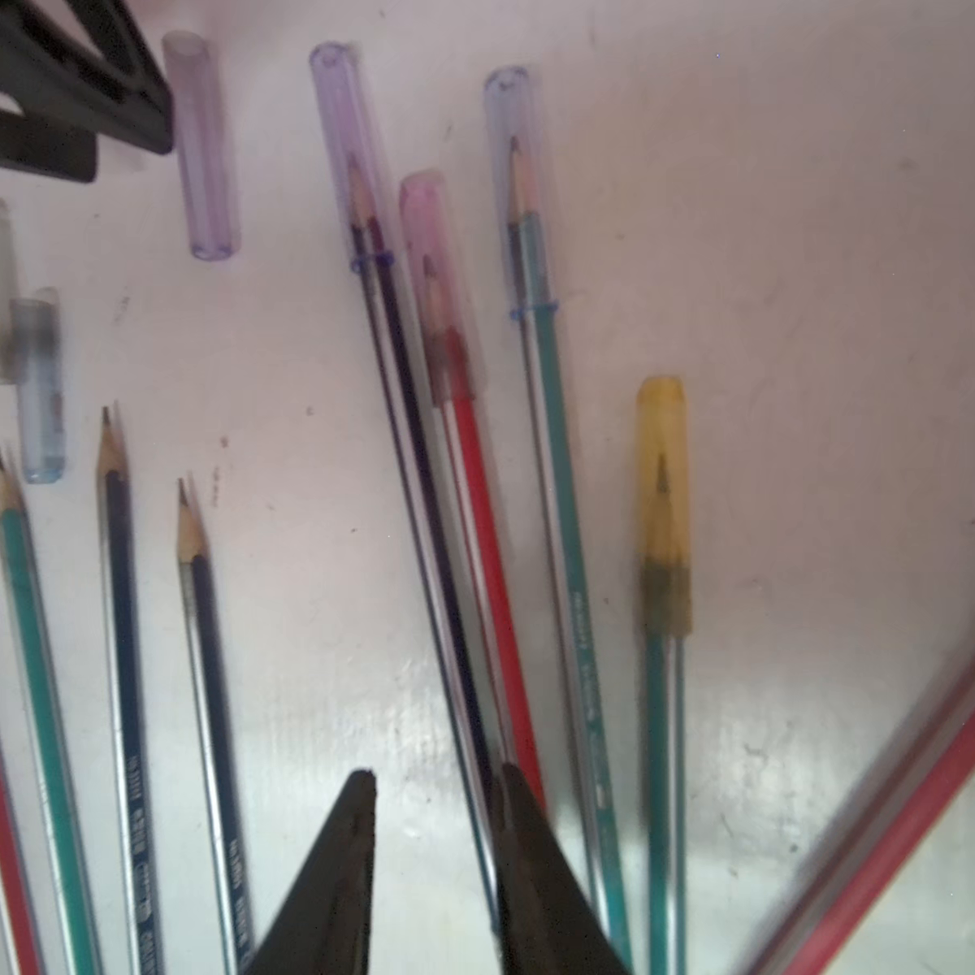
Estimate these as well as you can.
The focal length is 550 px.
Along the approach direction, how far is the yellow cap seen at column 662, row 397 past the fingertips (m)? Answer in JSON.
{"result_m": 0.045}
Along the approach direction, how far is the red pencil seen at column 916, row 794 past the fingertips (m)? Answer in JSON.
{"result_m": 0.005}
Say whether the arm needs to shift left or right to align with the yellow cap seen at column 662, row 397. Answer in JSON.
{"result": "right"}
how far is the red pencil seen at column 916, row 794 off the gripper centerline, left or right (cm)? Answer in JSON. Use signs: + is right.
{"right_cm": 8.9}
